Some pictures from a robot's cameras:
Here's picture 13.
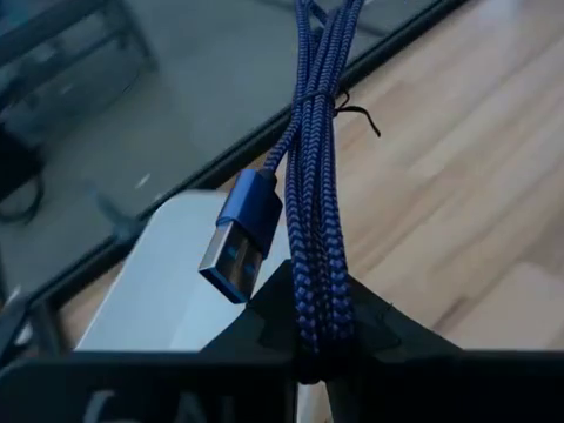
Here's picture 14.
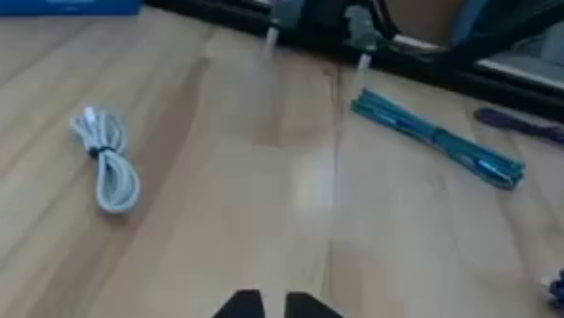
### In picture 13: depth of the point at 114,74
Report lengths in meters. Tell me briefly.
Estimated at 2.62 m.

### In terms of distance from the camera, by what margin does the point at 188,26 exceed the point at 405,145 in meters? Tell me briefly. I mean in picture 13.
Approximately 2.47 m.

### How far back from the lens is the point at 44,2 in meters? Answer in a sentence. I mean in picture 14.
I'd say 0.59 m.

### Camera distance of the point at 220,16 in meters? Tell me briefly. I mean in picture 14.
0.73 m from the camera.

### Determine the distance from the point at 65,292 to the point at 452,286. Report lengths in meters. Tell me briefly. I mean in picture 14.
About 0.23 m.

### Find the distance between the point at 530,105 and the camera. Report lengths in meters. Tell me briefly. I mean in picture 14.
Depth: 0.74 m.

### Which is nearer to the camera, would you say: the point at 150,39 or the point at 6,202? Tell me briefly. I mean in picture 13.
The point at 6,202, it seems.

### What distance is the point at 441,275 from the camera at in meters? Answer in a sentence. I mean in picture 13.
I'd say 0.29 m.

